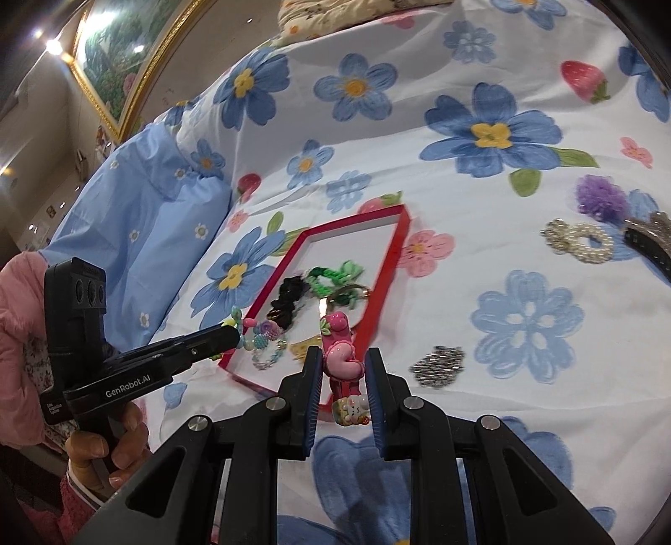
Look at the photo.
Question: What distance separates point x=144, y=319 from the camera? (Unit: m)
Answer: 0.565 metres

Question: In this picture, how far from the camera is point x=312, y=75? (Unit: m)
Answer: 0.424 metres

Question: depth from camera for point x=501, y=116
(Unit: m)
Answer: 0.343 metres

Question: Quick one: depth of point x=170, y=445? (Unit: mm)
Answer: 51 millimetres

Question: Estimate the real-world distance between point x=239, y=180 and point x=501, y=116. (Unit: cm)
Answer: 73.4 centimetres

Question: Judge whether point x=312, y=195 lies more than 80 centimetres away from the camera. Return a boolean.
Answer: False

